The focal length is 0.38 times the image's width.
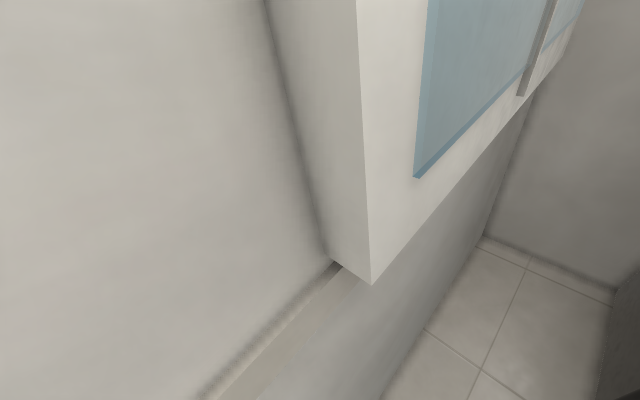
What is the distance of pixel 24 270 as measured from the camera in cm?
12.5

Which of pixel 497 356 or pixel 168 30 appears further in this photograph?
pixel 497 356

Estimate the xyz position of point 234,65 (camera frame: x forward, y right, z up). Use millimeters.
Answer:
(159, -52, 82)

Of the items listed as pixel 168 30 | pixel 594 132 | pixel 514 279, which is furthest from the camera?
pixel 514 279

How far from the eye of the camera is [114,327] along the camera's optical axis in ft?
0.545

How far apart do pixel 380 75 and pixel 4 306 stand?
22.5 cm

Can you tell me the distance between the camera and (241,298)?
0.793ft

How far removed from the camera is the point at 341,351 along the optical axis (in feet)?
1.647

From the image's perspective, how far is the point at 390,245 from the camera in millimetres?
272

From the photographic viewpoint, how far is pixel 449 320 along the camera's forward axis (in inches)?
47.99

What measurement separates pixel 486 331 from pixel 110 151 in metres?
1.467

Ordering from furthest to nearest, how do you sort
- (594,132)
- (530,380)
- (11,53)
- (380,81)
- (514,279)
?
(514,279)
(530,380)
(594,132)
(380,81)
(11,53)

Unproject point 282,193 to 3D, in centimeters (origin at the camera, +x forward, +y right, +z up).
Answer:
(22.9, -3.3, 0.6)

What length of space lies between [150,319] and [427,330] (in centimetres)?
129.9

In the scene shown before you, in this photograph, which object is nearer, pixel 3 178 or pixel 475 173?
pixel 3 178

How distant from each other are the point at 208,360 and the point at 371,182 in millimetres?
220

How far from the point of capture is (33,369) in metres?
0.143

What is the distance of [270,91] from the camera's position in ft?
0.602

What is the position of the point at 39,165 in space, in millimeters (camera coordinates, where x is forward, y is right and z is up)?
(115, -124, 15)

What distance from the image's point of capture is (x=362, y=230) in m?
0.227

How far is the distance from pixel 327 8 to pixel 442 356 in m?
1.354

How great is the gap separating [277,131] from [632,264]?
65.00 inches

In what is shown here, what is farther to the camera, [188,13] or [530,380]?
[530,380]
